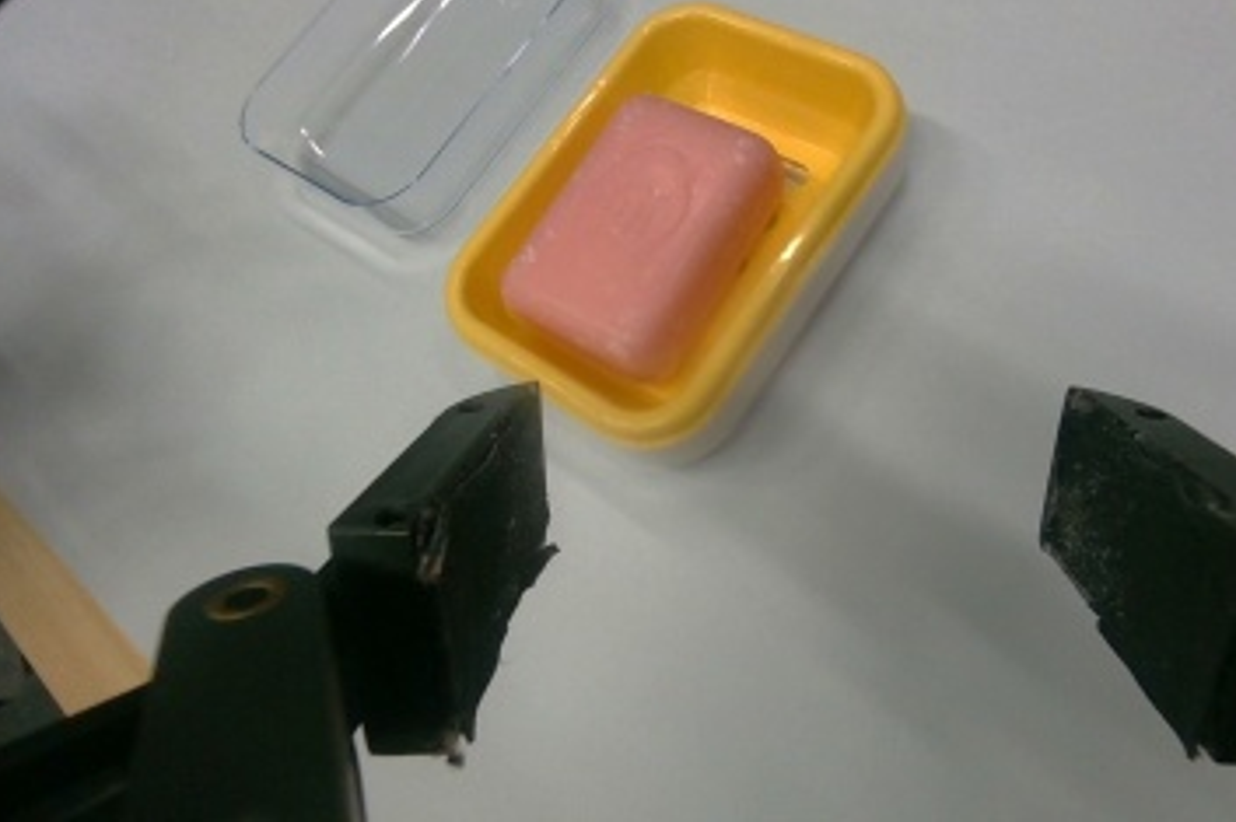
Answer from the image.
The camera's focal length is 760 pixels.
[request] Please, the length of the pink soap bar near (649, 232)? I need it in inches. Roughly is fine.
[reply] roughly 3 inches
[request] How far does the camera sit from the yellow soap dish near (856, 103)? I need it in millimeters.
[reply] roughly 220 millimeters
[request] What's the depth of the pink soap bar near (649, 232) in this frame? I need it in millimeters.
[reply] roughly 205 millimeters
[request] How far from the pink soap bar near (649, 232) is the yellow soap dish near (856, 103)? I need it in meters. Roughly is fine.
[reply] roughly 0.07 meters
